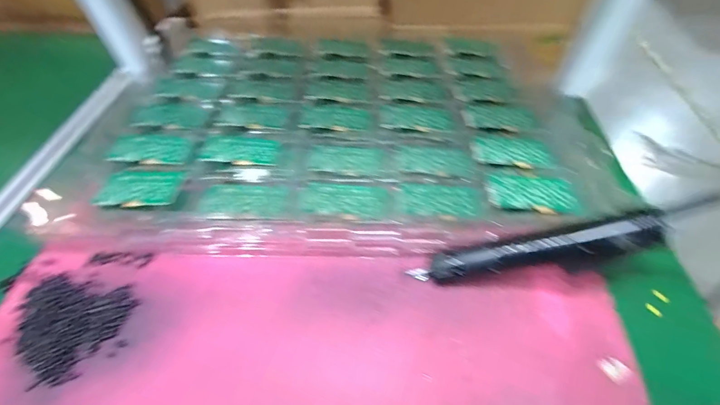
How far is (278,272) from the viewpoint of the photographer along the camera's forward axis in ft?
1.107

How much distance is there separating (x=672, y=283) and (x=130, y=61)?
855mm

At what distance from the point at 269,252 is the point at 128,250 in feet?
0.532

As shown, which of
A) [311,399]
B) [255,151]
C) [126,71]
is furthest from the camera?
[126,71]

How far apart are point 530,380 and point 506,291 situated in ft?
0.259

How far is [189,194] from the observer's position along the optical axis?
0.368 metres

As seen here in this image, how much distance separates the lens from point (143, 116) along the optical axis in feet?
1.516

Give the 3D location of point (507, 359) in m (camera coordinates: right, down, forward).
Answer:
(0.133, 0.142, 0.291)

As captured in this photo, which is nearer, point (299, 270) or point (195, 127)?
point (299, 270)

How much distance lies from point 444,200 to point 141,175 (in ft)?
1.174

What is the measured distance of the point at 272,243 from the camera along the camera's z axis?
0.353 metres

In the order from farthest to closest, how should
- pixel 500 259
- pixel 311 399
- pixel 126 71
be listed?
pixel 126 71 → pixel 500 259 → pixel 311 399

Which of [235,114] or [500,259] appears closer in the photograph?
[500,259]

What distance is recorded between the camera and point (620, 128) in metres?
1.929

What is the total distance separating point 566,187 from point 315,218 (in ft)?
0.971

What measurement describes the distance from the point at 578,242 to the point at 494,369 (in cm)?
13.6

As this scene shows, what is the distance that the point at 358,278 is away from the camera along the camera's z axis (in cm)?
33.8

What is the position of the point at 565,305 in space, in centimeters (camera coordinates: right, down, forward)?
(20.3, 10.2, 31.8)

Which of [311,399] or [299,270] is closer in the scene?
[311,399]

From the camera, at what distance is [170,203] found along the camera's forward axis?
1.173ft

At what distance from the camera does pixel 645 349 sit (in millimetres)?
356

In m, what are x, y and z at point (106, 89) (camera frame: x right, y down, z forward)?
(-0.437, -0.195, 0.554)

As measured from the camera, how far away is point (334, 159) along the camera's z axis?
16.66 inches
